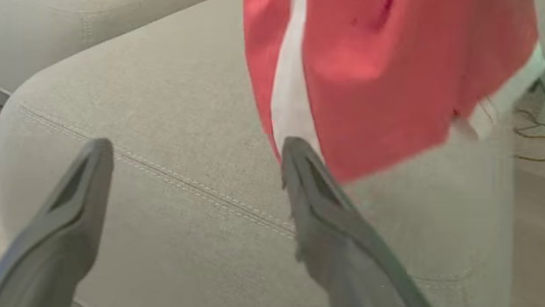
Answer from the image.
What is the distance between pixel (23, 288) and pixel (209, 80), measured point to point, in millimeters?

Around 422 millimeters, point to point.

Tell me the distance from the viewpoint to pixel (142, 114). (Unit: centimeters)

Somewhere near 42.4 centimeters.

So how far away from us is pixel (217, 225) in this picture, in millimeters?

It's about 368 millimeters away.

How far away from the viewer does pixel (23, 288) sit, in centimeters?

Roughly 6.7 centimeters.

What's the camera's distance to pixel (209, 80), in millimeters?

It's 475 millimeters away.

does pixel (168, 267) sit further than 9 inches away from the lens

Yes.

